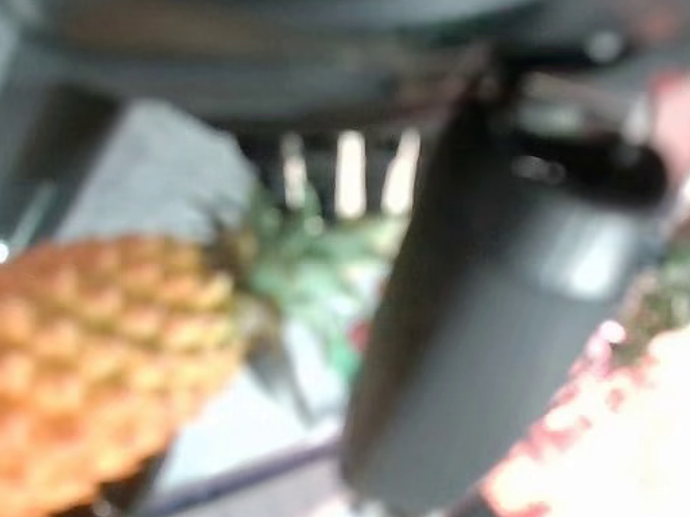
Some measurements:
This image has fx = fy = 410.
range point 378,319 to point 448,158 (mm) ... 27
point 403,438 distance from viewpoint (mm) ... 64
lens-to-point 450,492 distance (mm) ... 72
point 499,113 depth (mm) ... 45
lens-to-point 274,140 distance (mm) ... 121
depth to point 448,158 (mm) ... 49
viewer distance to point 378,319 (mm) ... 63
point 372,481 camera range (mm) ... 74
